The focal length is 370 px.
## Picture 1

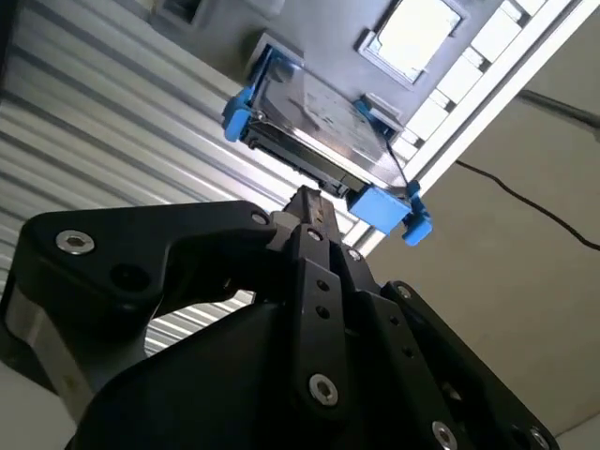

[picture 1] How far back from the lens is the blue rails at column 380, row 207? 0.185 meters
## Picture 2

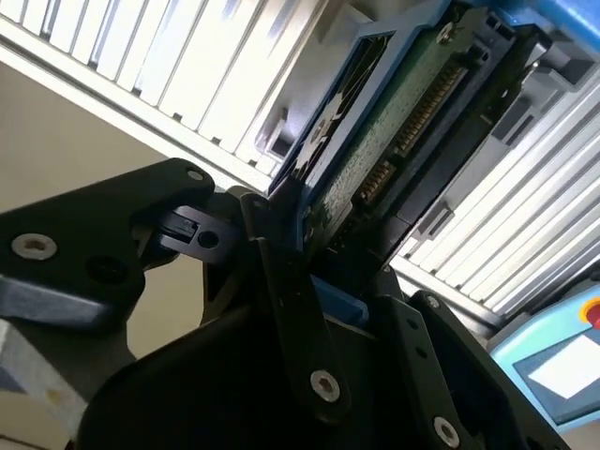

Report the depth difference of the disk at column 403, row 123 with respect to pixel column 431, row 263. -0.310 meters
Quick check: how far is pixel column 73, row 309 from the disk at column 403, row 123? 0.092 meters
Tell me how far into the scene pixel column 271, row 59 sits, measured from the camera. 0.317 meters
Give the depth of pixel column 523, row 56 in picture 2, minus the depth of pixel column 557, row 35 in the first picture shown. -0.194 meters
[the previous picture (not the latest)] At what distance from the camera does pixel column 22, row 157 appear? 0.338 meters
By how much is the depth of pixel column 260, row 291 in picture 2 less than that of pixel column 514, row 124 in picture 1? 1.066 meters
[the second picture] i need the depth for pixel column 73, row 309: 0.062 meters
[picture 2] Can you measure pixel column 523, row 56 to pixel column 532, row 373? 0.474 meters
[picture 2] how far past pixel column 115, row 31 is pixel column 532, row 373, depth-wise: 0.135 meters
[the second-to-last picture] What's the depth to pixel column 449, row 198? 1.292 meters
